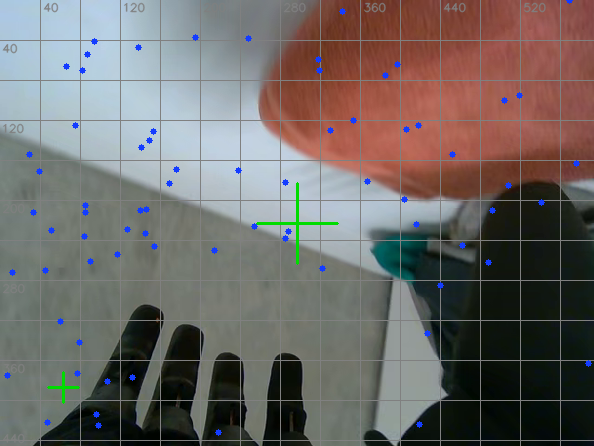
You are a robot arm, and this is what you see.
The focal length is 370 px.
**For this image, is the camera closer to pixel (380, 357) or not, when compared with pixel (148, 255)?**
No

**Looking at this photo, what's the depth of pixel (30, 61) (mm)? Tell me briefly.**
Depth: 319 mm.

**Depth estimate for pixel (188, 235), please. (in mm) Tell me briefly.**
Somewhere near 649 mm.

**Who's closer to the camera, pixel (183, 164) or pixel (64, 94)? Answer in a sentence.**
The closer one is pixel (64, 94).

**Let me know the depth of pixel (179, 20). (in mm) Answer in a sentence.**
That's 240 mm.

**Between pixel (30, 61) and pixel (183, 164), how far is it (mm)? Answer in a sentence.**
It comes to 193 mm.

